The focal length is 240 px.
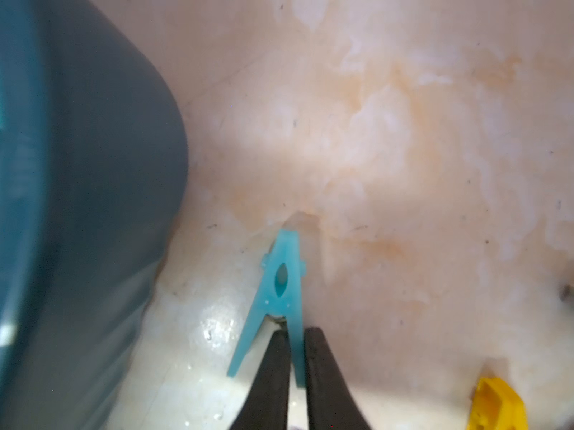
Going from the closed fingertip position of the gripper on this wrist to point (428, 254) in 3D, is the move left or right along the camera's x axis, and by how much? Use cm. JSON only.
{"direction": "right", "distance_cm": 4.9}

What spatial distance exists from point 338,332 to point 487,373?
64 millimetres

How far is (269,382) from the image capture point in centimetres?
6.8

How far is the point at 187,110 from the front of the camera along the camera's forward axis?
0.302 feet

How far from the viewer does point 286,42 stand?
89 mm

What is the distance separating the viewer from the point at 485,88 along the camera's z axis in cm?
8.8

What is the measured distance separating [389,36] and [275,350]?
112mm

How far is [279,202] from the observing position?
0.094 metres

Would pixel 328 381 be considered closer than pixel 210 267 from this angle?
Yes

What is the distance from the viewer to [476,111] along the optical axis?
0.292 ft

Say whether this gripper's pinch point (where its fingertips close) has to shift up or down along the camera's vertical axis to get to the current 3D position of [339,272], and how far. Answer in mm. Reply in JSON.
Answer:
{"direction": "up", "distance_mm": 29}

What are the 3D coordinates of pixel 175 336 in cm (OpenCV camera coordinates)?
(-4.6, 4.7, 10.1)

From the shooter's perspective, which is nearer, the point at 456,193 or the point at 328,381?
the point at 328,381

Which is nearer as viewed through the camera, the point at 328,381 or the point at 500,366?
the point at 328,381

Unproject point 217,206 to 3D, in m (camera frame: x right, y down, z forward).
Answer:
(-0.027, -0.003, 0.095)

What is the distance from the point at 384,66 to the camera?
3.49 inches

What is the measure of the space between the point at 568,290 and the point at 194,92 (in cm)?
16.3

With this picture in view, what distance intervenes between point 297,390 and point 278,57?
4.88 inches

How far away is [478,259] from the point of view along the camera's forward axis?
0.308ft

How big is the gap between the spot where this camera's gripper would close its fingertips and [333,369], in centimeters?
2.5

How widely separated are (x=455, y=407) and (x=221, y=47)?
6.45 inches

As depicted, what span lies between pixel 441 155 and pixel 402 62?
0.117ft

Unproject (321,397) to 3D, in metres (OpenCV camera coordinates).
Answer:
(0.009, 0.044, 0.063)

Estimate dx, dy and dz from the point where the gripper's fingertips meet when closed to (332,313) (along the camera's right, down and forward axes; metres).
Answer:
(0.011, -0.013, 0.003)

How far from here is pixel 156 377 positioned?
10.3 centimetres
